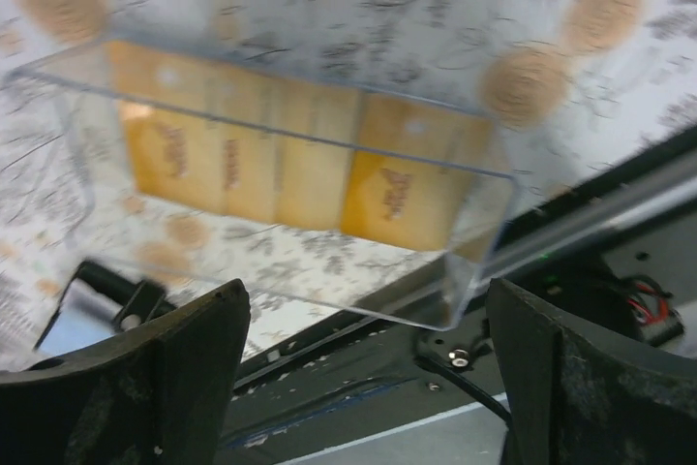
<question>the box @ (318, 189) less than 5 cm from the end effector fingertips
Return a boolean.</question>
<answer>false</answer>
